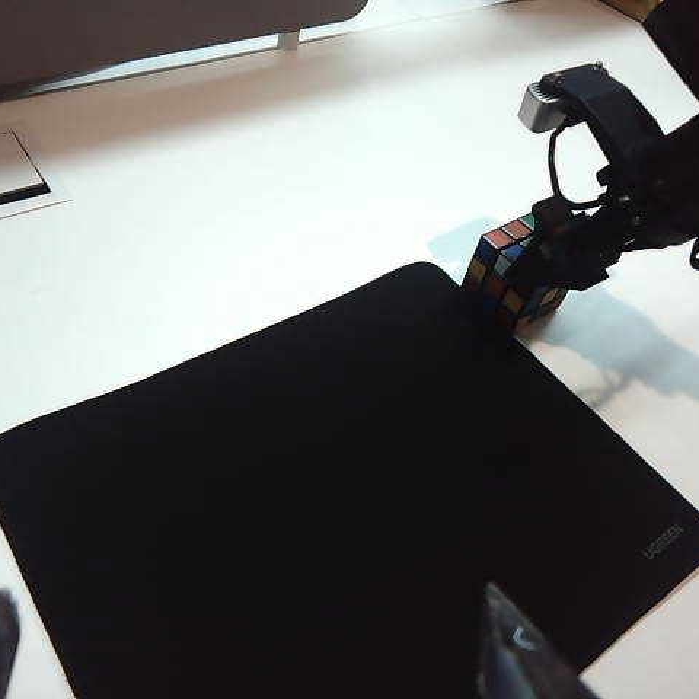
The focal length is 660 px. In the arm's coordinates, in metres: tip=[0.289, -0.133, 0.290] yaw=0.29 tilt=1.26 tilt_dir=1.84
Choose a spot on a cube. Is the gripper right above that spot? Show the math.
Cube: pixel (513, 270)
Where the gripper would land: below the picture
Offset right in the picture ≈ 0.168 m
Offset up in the picture ≈ 0.334 m
Picture right, in the arm's axes = (cos(yaw), sin(yaw)) = (cos(0.29), sin(0.29)) = (0.958, 0.286)
Picture up, in the arm's axes = (-sin(yaw), cos(yaw)) = (-0.286, 0.958)
Move = offset right × picture right + offset up × picture up = 0.168 × (0.958, 0.286) + 0.334 × (-0.286, 0.958) = (0.065, 0.368) m
Target = tip + move = (0.289, -0.133) + (0.065, 0.368) = (0.354, 0.235) m
Distance to move = √(0.065² + 0.368²) = 0.374 m
Lined up (within 0.02 m)? 0.374 ≥ 0.02, so no
